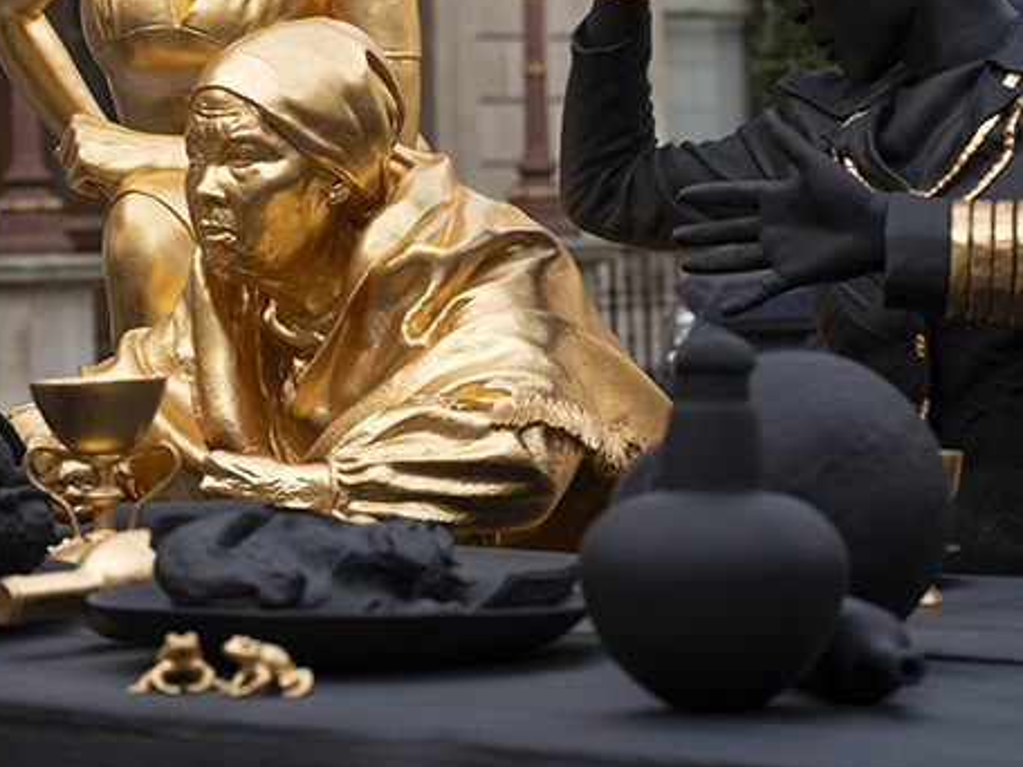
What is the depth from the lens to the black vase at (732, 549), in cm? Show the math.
Opposite edges: (715, 331), (715, 712)
Physical span across the line of sight ~ 31.6 cm
Apparent span = 712 - 331 = 381 px
Focal length ~ 3720 px
Depth = focal length * physical span / apparent span = 3720 * 31.6 / 381 = 308.5 cm
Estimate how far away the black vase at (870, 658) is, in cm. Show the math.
Opposite edges: (883, 608), (834, 703)
Physical span across the line of sight ~ 9.2 cm
Apparent span = sqrt((883 - 834)**2 + (703 - 608)**2) = 107 px
Depth = focal length * physical span / apparent span = 3720 * 9.2 / 107 = 319.9 cm
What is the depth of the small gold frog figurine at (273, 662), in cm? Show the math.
Opposite edges: (220, 684), (312, 686)
Physical span across the line of sight ~ 8.3 cm
Apparent span = sqrt((312 - 220)**2 + (686 - 684)**2) = 92 px
Depth = focal length * physical span / apparent span = 3720 * 8.3 / 92 = 335.6 cm
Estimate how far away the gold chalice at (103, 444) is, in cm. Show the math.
Opposite edges: (77, 377), (77, 562)
Physical span across the line of sight ~ 21.1 cm
Apparent span = 562 - 377 = 185 px
Depth = focal length * physical span / apparent span = 3720 * 21.1 / 185 = 424.3 cm
